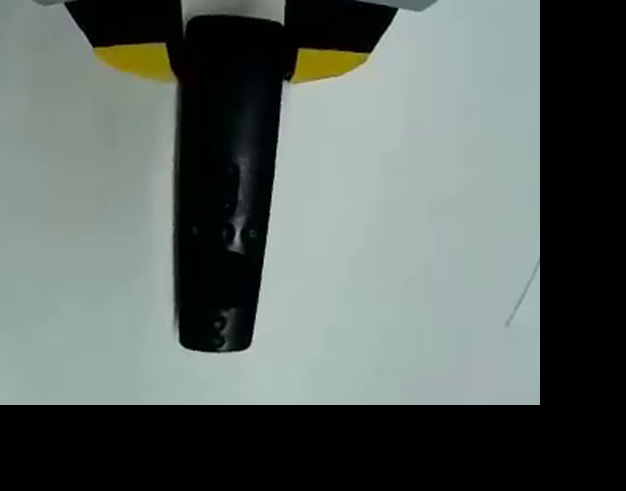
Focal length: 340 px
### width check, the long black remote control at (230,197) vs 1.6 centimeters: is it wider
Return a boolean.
True

